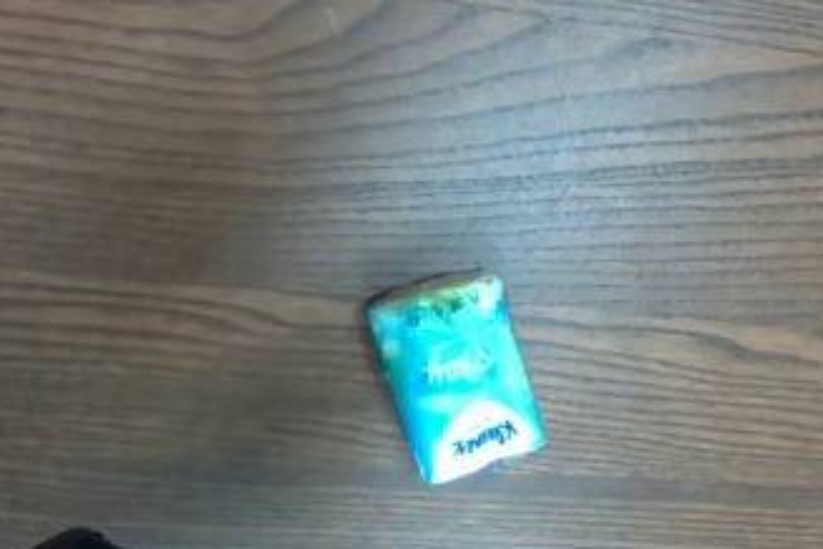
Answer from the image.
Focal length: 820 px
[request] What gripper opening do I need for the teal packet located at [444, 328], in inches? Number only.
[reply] 2.0
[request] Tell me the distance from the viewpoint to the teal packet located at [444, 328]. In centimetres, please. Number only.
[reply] 31.0
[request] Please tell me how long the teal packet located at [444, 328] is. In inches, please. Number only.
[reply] 3.0
